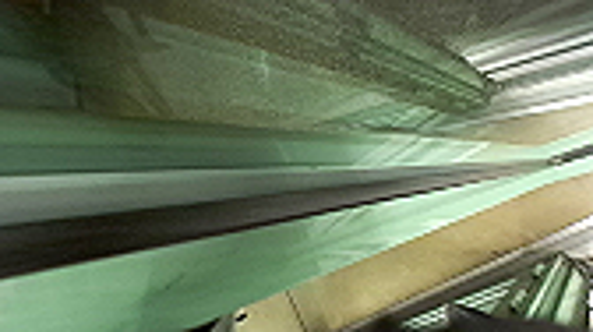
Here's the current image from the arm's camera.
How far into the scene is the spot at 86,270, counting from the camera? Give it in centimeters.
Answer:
Approx. 8.8 centimetres
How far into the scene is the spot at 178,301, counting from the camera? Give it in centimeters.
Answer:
Approx. 11.4 centimetres
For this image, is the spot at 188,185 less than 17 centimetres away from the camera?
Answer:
Yes
